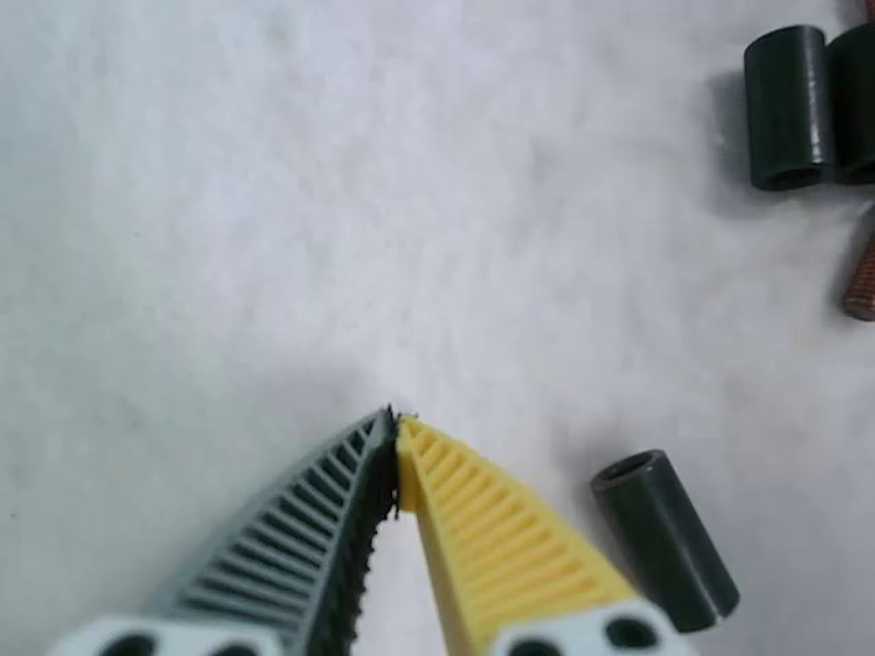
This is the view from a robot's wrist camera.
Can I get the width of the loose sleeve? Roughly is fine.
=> 2 centimetres
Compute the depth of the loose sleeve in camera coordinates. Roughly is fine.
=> 13 centimetres
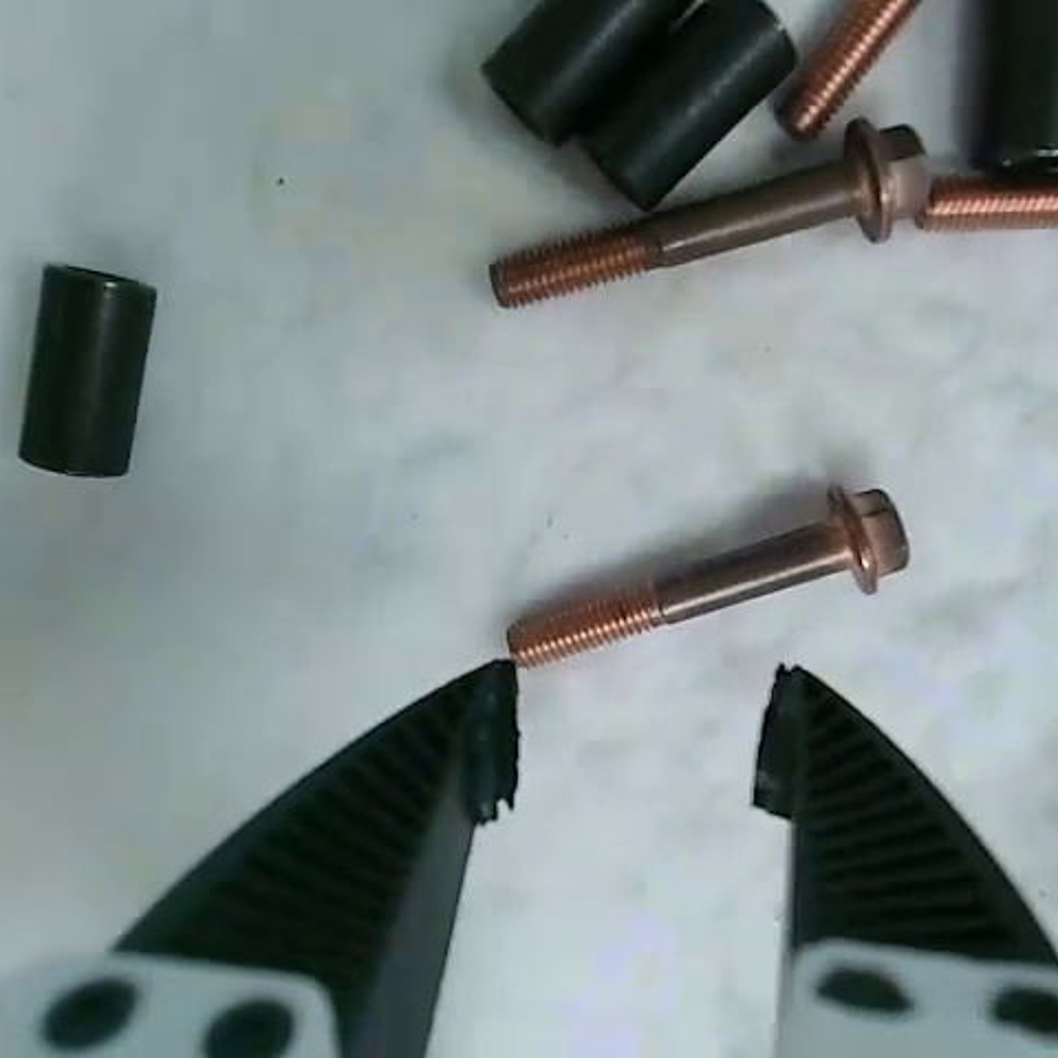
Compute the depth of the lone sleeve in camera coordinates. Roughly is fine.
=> 16 centimetres
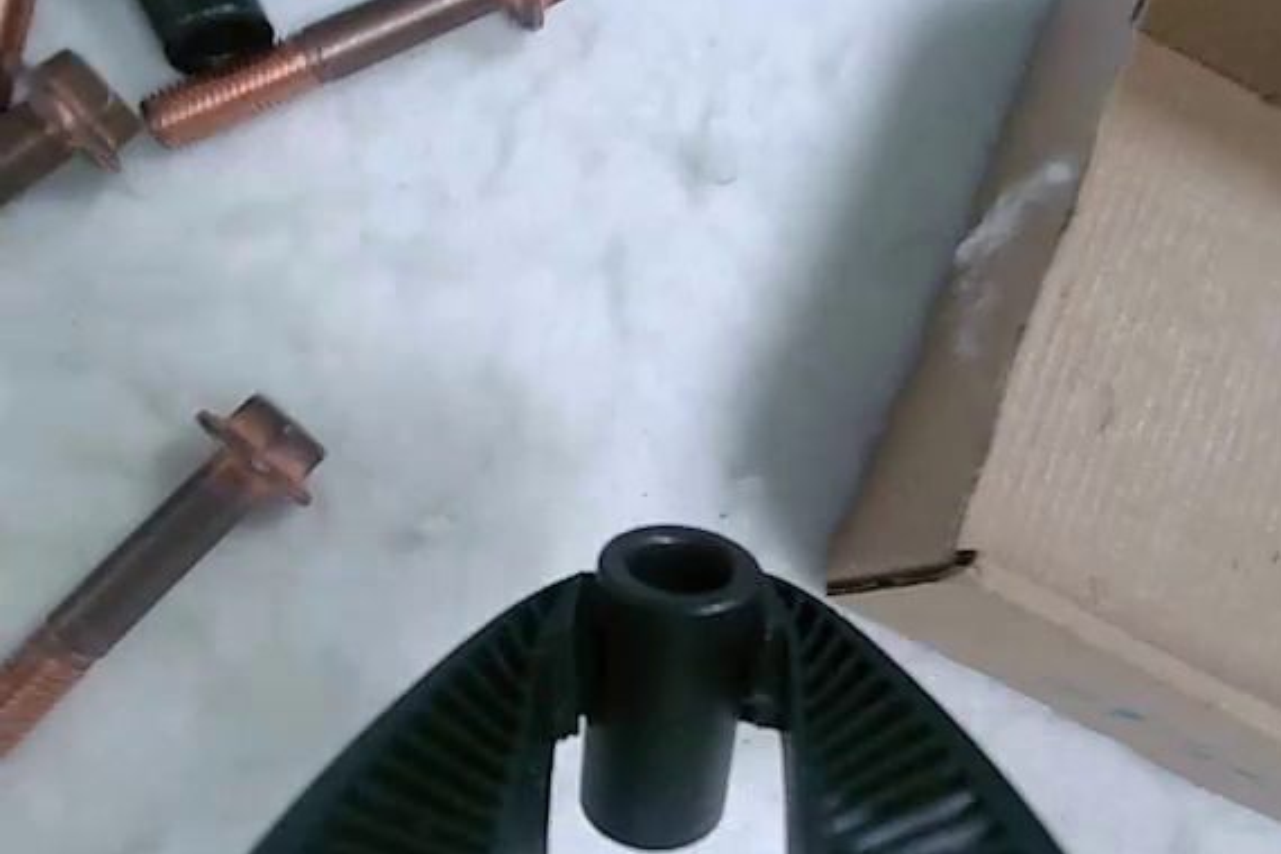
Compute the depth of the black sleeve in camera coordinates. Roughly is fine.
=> 12 centimetres
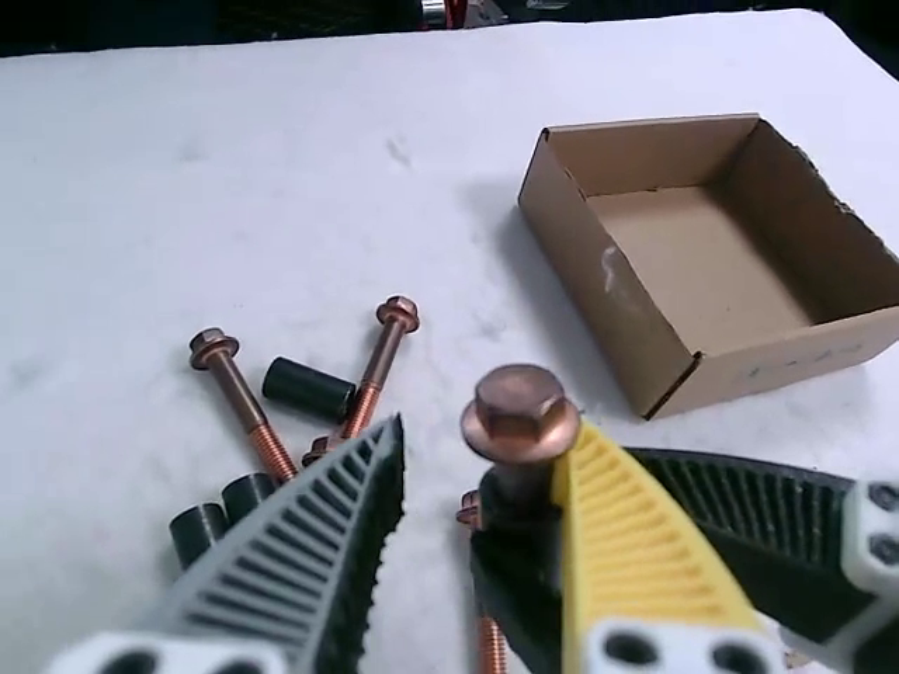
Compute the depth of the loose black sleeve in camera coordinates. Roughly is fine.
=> 25 centimetres
